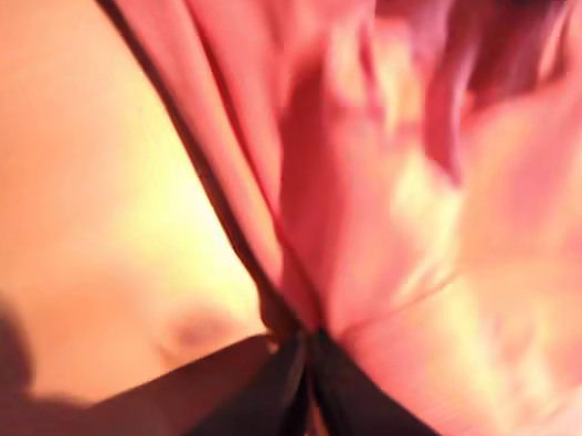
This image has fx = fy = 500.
Prompt: Does point (362, 302) lie beyond 300 mm of the camera? Reply YES or NO.
Response: NO

Prompt: Depth reading at point (151, 148), in millimeters?
Response: Estimated at 133 mm.

Prompt: Tell me the distance from the viewpoint to point (535, 405). (in millimeters)
Response: Looks like 161 mm.

Prompt: What is the distance between the camera and point (210, 166), in millimeters?
Response: 138 mm from the camera.

Prompt: Please compute the straight-line distance between point (151, 148) and point (535, 405). (in millimeters)
Response: About 144 mm.

